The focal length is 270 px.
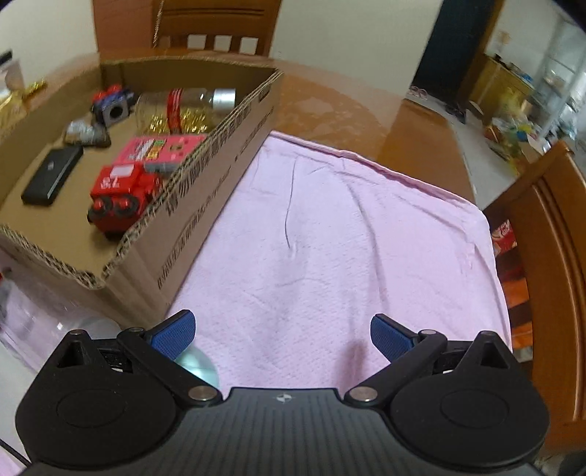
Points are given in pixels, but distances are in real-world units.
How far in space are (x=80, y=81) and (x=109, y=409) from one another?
1.199 feet

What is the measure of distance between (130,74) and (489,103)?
3746 millimetres

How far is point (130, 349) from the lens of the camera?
7.2 centimetres

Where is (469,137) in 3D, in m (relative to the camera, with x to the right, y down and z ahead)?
(1.873, -1.142, 2.097)

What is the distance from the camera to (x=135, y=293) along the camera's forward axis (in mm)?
112

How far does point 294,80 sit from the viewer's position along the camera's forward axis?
0.368m

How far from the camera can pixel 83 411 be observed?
0.040 m

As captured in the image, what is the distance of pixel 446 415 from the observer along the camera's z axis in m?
0.043

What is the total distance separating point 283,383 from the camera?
5.80 inches

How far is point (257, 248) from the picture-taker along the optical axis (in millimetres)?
196

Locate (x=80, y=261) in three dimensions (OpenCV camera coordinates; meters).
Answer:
(-0.145, 0.007, 0.155)

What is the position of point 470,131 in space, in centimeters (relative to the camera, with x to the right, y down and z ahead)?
(200.5, -128.4, 220.9)

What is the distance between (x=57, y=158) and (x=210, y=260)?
0.195m

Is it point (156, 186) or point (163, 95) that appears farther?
point (163, 95)

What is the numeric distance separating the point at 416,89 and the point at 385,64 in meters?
1.447

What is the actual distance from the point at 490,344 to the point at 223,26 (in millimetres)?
838

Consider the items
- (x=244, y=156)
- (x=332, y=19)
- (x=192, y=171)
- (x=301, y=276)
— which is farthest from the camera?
(x=332, y=19)

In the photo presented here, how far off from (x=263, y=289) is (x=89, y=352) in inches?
4.83

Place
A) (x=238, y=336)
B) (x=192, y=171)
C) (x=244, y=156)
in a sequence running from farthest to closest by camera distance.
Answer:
(x=244, y=156), (x=238, y=336), (x=192, y=171)

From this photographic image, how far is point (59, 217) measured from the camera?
0.169m

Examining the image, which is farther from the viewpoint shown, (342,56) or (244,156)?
(342,56)

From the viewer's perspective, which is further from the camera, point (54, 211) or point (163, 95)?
point (163, 95)

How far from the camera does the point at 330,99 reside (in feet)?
1.138
